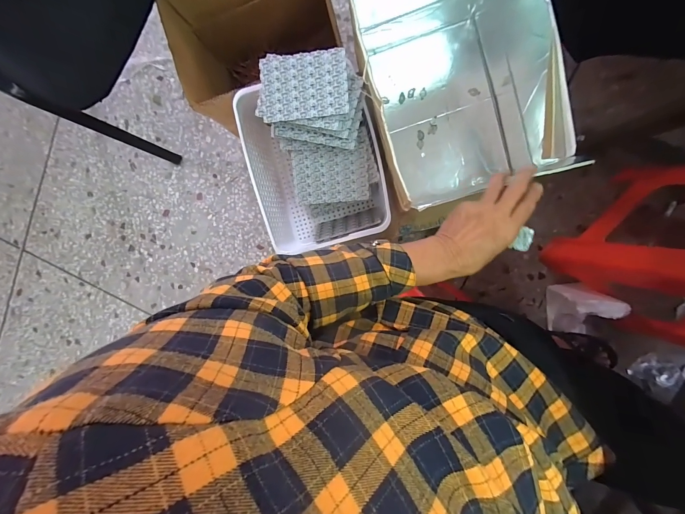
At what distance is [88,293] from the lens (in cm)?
113.8

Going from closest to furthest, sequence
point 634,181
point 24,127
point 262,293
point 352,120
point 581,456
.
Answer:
point 262,293 → point 581,456 → point 352,120 → point 634,181 → point 24,127

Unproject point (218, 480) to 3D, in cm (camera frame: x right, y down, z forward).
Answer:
(-4.0, 7.3, 9.8)

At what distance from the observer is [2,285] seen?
1177 millimetres

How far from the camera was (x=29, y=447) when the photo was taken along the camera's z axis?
0.087 meters

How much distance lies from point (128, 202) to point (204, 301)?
3.609 ft

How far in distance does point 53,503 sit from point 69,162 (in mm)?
1424

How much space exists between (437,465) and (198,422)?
0.128m

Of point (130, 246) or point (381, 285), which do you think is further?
point (130, 246)

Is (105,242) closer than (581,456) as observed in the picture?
No

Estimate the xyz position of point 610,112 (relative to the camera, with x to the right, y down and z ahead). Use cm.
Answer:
(76.8, -41.5, 86.2)

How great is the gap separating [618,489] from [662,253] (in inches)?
28.64

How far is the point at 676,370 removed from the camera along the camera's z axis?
90.3cm

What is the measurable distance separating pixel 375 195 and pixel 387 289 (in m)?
0.412

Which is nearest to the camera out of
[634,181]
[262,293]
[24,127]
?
[262,293]

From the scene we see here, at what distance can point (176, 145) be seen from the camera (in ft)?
3.377

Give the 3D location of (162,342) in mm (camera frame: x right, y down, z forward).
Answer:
(-96, 46, 160)

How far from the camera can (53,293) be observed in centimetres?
114.3

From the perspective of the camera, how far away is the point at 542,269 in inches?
36.33

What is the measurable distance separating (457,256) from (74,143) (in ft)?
4.459

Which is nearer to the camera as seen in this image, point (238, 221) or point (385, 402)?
point (385, 402)

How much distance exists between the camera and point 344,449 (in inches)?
5.46

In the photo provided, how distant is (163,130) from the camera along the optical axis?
1.030 meters
